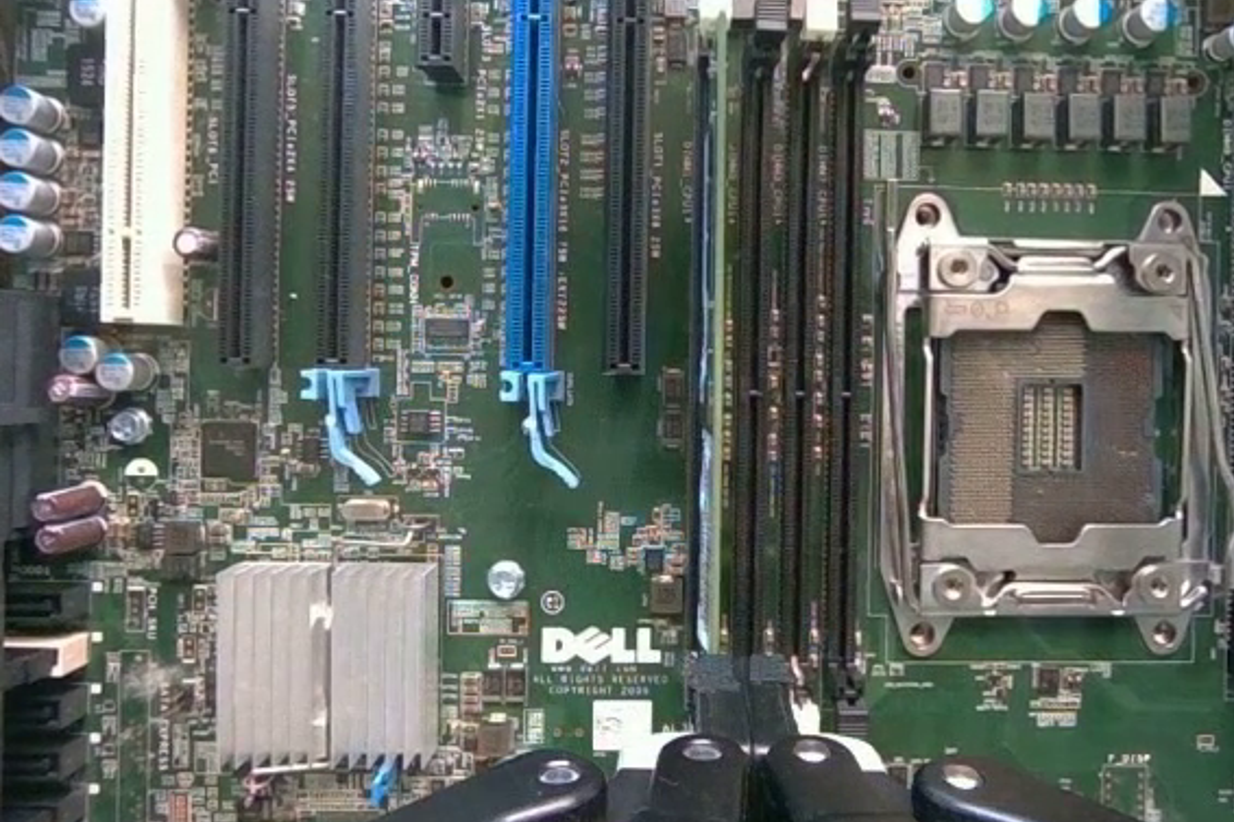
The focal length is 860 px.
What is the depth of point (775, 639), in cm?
19.1
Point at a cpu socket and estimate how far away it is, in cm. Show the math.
Location: (1054, 434)
Opposite edges: (1060, 243), (1060, 615)
Size in the image = 615 - 243 = 372 px
Physical size: about 8.4 cm
Distance from the camera = focal length * physical size / size in the image = 860 * 8.4 / 372 = 19.4 cm
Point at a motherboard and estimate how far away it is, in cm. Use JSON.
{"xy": [583, 267], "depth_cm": 19.3}
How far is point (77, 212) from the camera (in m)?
0.189
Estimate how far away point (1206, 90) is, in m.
0.198
